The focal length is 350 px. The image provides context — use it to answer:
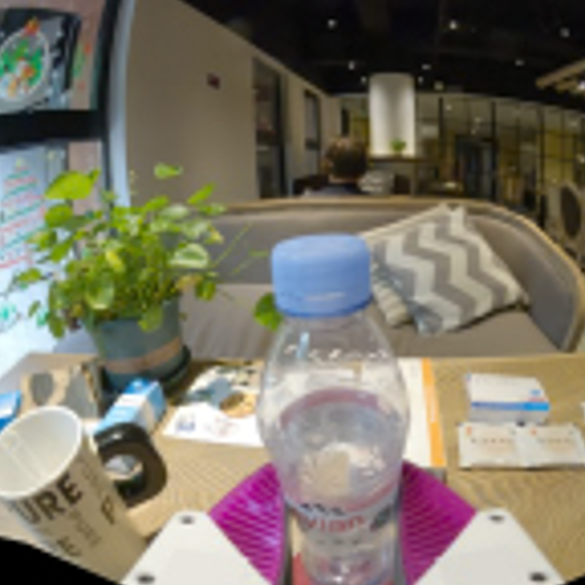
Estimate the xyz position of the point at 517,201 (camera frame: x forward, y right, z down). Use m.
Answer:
(5.134, 3.835, -1.701)

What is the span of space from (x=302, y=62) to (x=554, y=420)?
5047 millimetres

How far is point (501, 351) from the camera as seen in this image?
848mm

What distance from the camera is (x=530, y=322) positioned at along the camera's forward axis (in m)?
0.939

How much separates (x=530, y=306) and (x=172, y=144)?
6.919 ft

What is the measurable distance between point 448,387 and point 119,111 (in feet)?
6.228

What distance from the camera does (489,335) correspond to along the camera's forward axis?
0.921 metres

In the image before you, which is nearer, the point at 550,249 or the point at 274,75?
the point at 550,249

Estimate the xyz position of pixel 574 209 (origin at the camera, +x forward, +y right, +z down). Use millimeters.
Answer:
(1992, 2082, -699)

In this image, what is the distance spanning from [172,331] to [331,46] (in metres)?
5.127

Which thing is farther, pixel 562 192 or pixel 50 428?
pixel 562 192

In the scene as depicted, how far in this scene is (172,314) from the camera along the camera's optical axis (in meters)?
0.440

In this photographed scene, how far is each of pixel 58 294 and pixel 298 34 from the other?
4.848 meters

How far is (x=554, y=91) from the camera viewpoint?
3894 mm

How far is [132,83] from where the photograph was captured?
149.9cm

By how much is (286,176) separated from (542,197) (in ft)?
14.005

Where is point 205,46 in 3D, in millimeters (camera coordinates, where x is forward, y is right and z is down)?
(2157, -745, -1889)

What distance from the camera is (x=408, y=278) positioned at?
1057mm

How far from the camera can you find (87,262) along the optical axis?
364 millimetres

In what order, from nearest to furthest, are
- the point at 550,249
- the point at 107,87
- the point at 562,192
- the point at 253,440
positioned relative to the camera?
the point at 253,440
the point at 550,249
the point at 107,87
the point at 562,192

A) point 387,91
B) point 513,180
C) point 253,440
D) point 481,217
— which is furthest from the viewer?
point 513,180

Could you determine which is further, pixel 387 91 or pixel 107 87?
pixel 387 91

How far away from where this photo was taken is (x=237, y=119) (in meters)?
2.933
